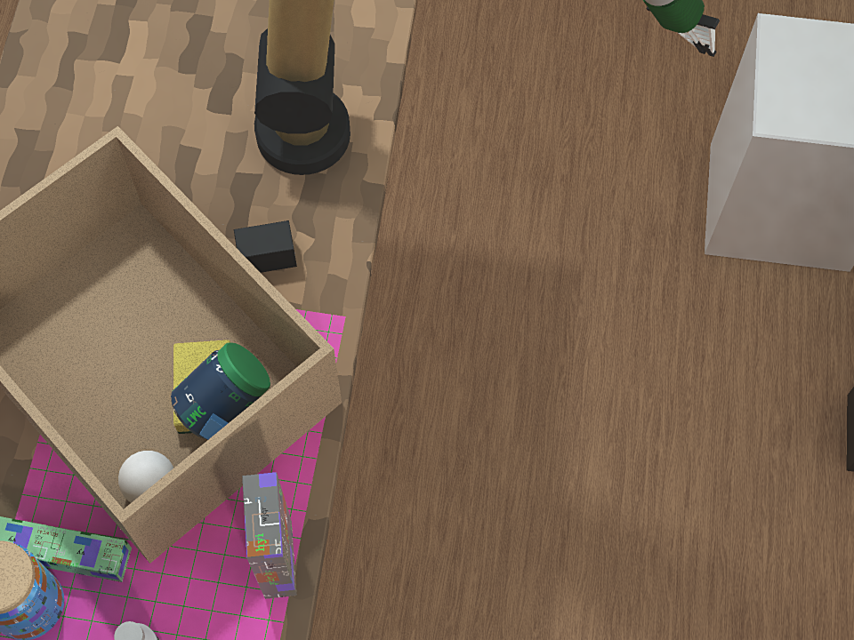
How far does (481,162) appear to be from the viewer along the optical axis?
285.0 cm

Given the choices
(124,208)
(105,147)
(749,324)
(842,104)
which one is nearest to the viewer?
(105,147)

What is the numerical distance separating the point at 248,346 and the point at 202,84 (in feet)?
1.324

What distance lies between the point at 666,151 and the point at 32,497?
5.394ft

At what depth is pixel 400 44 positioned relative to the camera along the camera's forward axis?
6.351 ft

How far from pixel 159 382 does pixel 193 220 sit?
220mm

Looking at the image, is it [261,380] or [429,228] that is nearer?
[261,380]

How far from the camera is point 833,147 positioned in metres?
2.355

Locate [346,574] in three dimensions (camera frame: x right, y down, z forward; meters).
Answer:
(-0.145, 0.460, 2.492)

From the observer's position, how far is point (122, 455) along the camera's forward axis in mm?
1680

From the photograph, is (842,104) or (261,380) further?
(842,104)

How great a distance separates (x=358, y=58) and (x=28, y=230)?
0.527 meters

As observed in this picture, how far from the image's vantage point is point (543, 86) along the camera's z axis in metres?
2.928

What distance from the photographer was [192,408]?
158.9cm

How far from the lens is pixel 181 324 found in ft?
5.752

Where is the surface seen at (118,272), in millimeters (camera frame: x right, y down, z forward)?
(-398, -61, 1783)

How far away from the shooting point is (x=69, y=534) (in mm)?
1604
